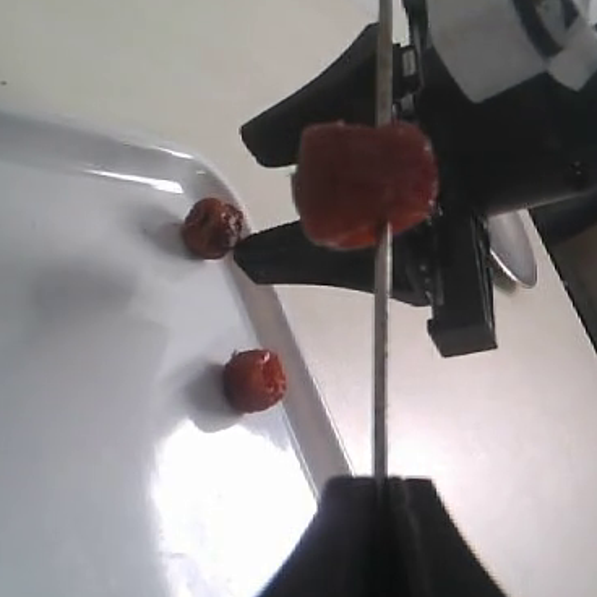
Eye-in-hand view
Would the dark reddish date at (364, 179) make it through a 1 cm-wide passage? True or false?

False.

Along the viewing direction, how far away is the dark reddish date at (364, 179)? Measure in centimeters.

11.6 cm.

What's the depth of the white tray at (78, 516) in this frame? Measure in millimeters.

228 mm.

